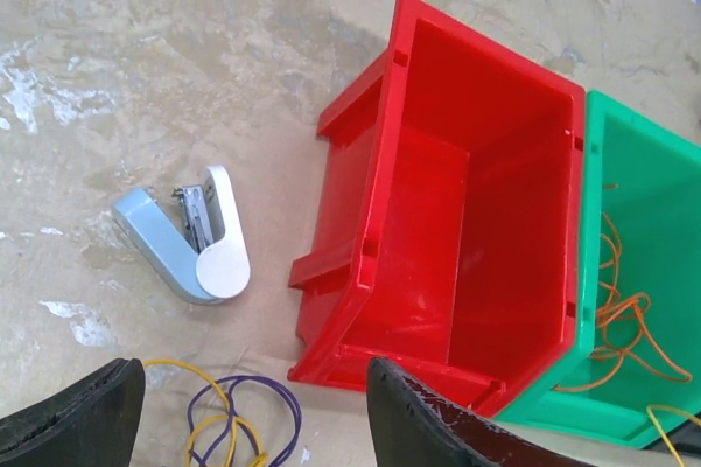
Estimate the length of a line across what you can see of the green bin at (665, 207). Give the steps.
Physical span ≈ 18.2 cm
Edges: (603, 440), (688, 143)
Span in pixels = sqrt((688 - 603)^2 + (440 - 143)^2) = 309 px
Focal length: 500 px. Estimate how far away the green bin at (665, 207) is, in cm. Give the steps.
Depth = focal length * physical span / span in pixels = 500 * 18.2 / 309 = 29.4 cm
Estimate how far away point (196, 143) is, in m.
0.264
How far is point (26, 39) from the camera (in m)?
0.239
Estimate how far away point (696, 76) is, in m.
0.448
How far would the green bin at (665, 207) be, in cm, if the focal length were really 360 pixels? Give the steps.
Depth = focal length * physical span / span in pixels = 360 * 18.2 / 309 = 21.2 cm
